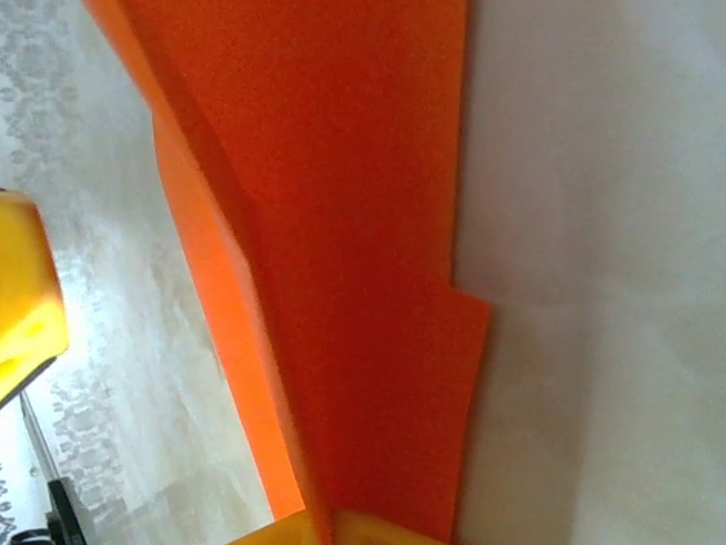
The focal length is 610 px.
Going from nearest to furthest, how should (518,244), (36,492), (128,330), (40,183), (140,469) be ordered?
(518,244) → (128,330) → (140,469) → (40,183) → (36,492)

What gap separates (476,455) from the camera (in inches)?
2.88

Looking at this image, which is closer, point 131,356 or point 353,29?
point 353,29

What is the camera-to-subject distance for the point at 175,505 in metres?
0.191

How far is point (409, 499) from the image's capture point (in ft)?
0.276

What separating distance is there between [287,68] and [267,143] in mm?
11

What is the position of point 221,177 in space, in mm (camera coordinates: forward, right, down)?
(99, -23, -16)

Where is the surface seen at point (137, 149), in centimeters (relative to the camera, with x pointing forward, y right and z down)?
(15.8, -6.0, -3.2)

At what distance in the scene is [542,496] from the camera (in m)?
0.066

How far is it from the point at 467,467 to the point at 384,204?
35mm

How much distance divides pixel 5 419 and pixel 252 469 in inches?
26.08

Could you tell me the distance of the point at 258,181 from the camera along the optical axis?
9.5cm

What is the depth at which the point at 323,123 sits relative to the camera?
0.086 meters

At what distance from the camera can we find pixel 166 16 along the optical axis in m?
0.105

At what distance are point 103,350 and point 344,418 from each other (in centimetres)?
18.4

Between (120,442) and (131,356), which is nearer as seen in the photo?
(131,356)

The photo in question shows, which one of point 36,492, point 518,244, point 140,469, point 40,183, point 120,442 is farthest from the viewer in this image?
point 36,492

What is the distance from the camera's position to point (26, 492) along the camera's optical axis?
697 millimetres

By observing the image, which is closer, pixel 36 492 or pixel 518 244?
pixel 518 244

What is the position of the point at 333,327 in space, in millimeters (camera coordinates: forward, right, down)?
(89, -4, 8)

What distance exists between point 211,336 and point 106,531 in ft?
0.841

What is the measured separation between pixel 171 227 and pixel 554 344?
0.360 feet

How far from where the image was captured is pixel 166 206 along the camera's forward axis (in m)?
0.146
